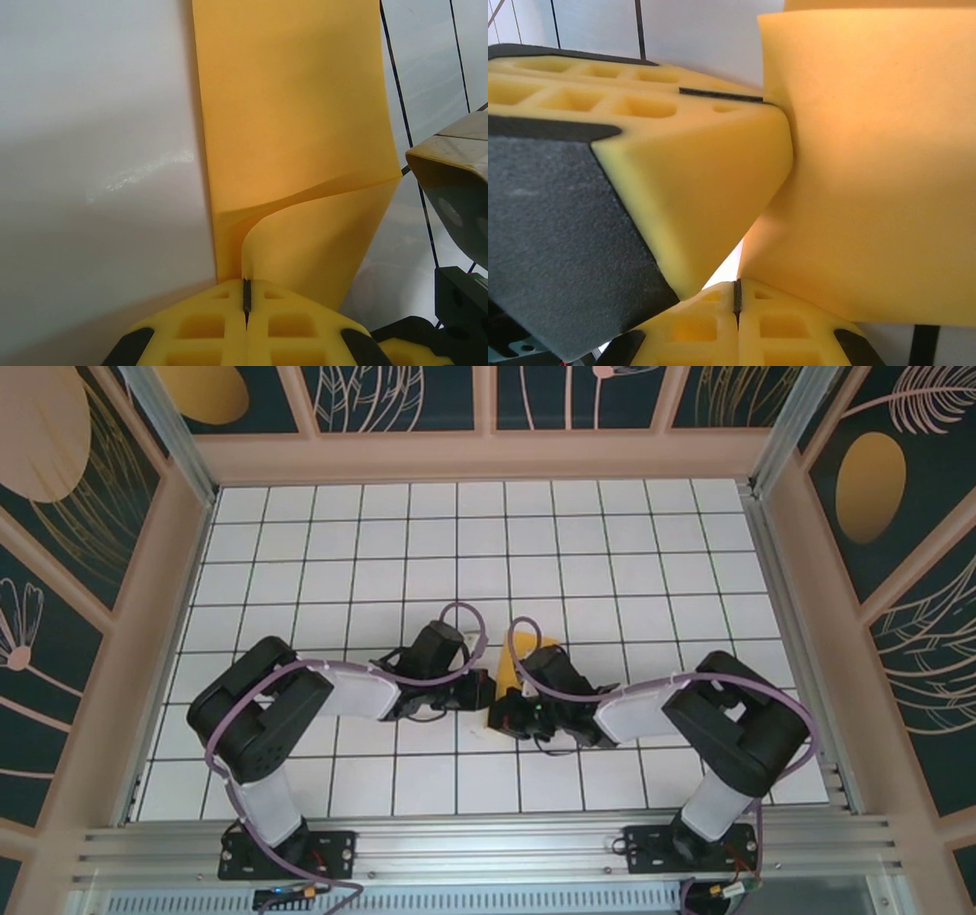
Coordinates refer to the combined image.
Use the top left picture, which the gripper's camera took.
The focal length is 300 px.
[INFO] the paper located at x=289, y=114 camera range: 10.6 centimetres
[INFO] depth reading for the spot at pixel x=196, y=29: 8.8 centimetres
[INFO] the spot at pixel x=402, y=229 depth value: 15.9 centimetres
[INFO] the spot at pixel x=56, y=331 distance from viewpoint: 6.7 centimetres
